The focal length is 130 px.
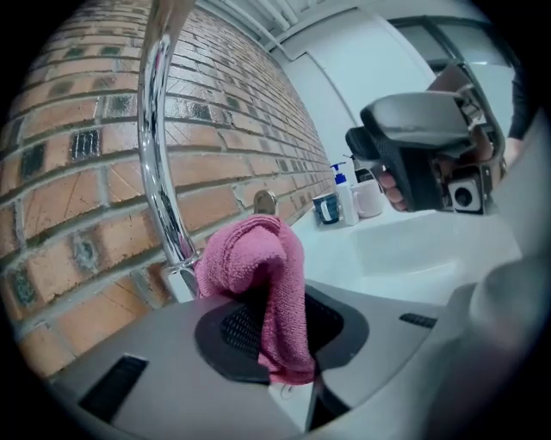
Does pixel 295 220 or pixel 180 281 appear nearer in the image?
pixel 180 281

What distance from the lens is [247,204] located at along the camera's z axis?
243mm

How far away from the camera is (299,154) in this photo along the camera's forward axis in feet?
1.744

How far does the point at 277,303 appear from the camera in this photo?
7.1 cm

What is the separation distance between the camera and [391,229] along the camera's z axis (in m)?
0.245

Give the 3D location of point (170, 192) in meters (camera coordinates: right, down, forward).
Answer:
(-0.079, -0.019, 0.079)

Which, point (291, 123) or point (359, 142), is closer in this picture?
point (359, 142)

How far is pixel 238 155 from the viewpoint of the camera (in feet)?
0.806

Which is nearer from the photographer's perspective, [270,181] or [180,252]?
[180,252]

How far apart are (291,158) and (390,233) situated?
394mm

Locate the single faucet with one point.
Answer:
(158, 155)

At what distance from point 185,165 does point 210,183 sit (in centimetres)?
4.7

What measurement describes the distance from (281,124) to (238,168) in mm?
373

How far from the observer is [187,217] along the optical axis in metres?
0.151

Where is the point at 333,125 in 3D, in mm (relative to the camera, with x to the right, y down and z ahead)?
(539, -892, 1037)

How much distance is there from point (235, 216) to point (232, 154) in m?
0.127

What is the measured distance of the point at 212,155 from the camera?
0.197 metres

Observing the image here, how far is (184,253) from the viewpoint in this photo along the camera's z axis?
0.265ft
